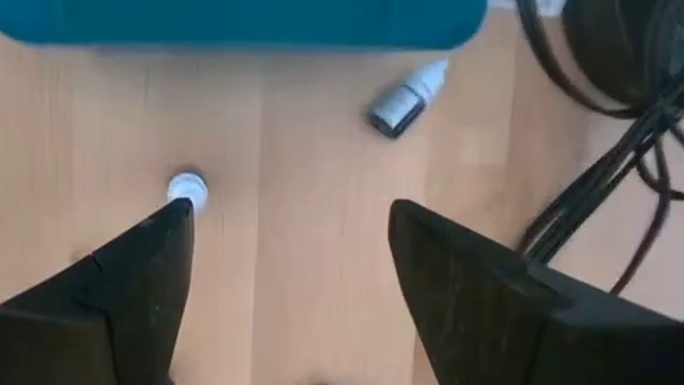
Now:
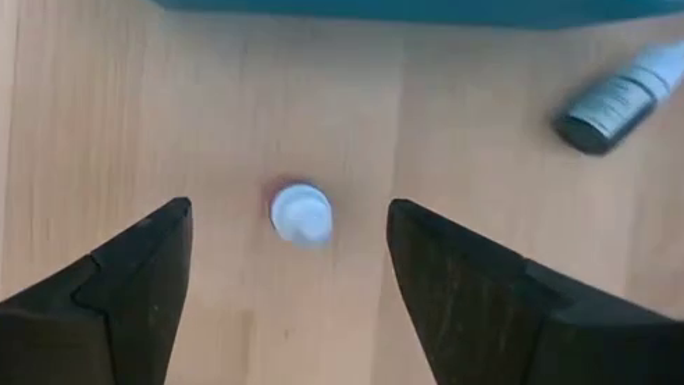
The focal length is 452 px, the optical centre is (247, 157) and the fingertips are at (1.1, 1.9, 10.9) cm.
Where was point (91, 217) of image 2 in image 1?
[40, 210]
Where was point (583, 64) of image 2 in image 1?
[384, 74]
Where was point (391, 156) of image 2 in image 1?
[256, 147]
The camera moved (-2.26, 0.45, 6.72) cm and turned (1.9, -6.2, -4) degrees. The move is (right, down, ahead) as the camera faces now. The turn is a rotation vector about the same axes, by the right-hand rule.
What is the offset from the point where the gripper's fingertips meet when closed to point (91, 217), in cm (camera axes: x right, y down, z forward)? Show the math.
In image 1: (40, 210)
Lens distortion: small, but the parallax is too slight for a reliable depth
Depth by eye ~ 16.4 cm
Right of the camera = (x - centre x) * depth / focal length = (91 - 247) * 16.4 / 452 = -5.7 cm
Down from the camera = (y - centre y) * depth / focal length = (217 - 157) * 16.4 / 452 = 2.2 cm
Offset = (right, down, depth) - fingertips = (-5.7, 2.2, 16.4) - (1.1, 1.9, 10.9) = (-6.8, 0.3, 5.5) cm
Between the fingers? no
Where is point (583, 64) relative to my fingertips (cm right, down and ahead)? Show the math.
In image 1: (384, 74)
Lens distortion: small
With the camera's turn undone = (384, 74) rotated by (-1.9, 6.2, 4) degrees = (444, 98)
Shift in x = 444 - 583 = -139 px
Pixels from centre = 444 - 247 = 197 px
Depth = (focal length * move right - pixels from centre * move ahead) / shift = (452 * (-2.26) - 197 * 6.72) / (-139) = (-1021.52 - 1323.84) / (-139) = -2345.36 / (-139) = 16.9 cm
Right of the camera ~ 12.8 cm
Down from the camera ~ -3.5 cm
Offset = (right, down, depth) - fingertips = (12.8, -3.5, 16.9) - (1.1, 1.9, 10.9) = (11.7, -5.4, 6.0) cm
Between the fingers? no
